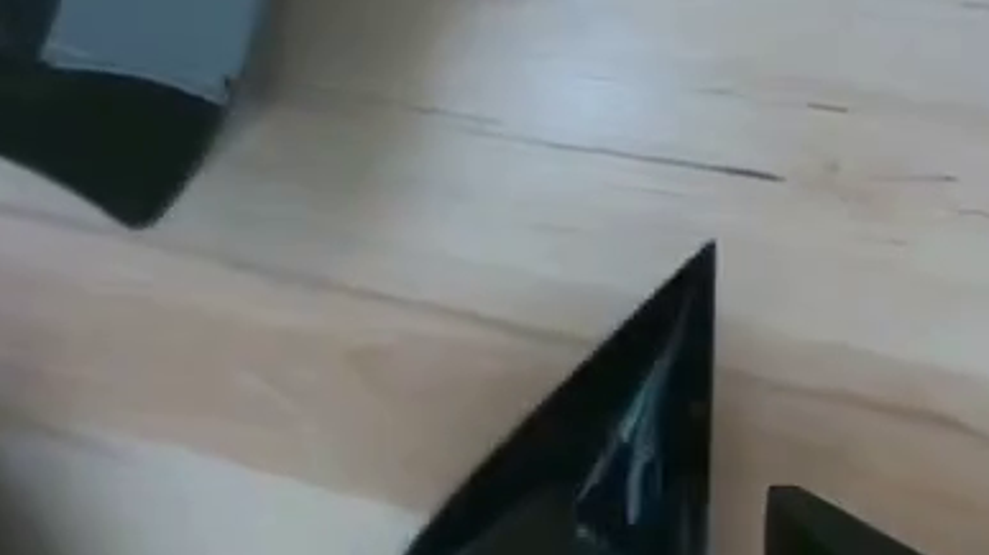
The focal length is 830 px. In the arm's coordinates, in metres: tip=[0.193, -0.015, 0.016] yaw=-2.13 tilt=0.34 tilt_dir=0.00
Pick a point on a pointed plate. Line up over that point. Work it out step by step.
Pointed plate: pixel (632, 423)
Where the gripper would land: (680, 493)
Error right in the picture ~ -0.007 m
Error up in the picture ~ 0.011 m
Picture right, in the arm's axes = (cos(yaw), sin(yaw)) = (cos(-2.13), sin(-2.13)) = (-0.531, -0.848)
Picture up, in the arm's axes = (-sin(yaw), cos(yaw)) = (0.848, -0.531)
Move = error right * picture right + error up * picture up = -0.007 * (-0.531, -0.848) + 0.011 * (0.848, -0.531) = (0.013, 0.000) m
Goal = tip + move = (0.193, -0.015) + (0.013, 0.000) = (0.206, -0.015) m
Distance to move = sqrt(0.013**2 + 0.000**2) = 0.013 m
Already lined up (within 0.02 m)? 0.013 < 0.02, so yes
